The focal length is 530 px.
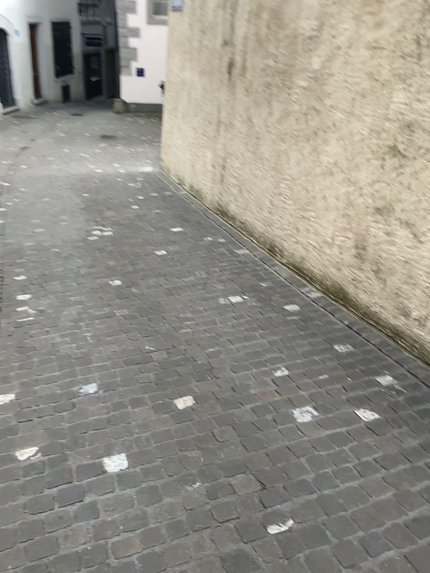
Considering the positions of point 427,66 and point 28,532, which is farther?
point 427,66

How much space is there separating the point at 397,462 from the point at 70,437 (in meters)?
1.38

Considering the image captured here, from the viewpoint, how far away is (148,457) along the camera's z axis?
7.29ft

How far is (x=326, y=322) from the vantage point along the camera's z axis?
339 cm

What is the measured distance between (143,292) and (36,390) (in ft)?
4.56

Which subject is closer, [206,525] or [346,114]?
[206,525]

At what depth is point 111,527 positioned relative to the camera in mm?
1875

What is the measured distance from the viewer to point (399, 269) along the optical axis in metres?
2.90

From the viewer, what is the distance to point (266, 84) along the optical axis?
4.43 meters

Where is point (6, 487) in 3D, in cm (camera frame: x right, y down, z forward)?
(-81, 78, 208)

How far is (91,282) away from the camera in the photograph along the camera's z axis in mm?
4220

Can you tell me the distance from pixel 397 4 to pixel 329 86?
0.77 metres

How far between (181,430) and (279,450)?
1.47ft

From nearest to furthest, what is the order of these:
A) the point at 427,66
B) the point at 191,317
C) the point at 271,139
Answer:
1. the point at 427,66
2. the point at 191,317
3. the point at 271,139

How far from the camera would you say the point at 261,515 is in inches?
74.9

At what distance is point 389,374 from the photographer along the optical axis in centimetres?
276

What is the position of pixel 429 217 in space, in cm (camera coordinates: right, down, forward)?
(105, -34, 260)

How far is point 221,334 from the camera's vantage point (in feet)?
10.8

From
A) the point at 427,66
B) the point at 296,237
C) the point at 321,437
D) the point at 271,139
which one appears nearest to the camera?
the point at 321,437

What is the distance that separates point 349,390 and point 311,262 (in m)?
1.43

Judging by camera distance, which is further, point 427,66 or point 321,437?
point 427,66

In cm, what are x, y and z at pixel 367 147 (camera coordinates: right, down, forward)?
(89, -82, 311)

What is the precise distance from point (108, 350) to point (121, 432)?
83cm
